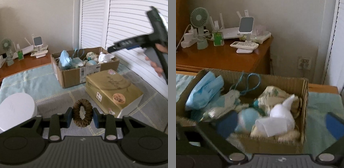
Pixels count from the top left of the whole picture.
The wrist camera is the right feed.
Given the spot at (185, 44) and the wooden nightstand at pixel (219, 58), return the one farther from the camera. The spot at (185, 44).
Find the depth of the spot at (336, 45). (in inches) 24.6 in.
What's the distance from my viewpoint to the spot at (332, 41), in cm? 71.3 cm.
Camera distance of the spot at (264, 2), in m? 0.756 m.
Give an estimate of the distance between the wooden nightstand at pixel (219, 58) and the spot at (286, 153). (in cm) 52.6 cm.
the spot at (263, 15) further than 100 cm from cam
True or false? False.
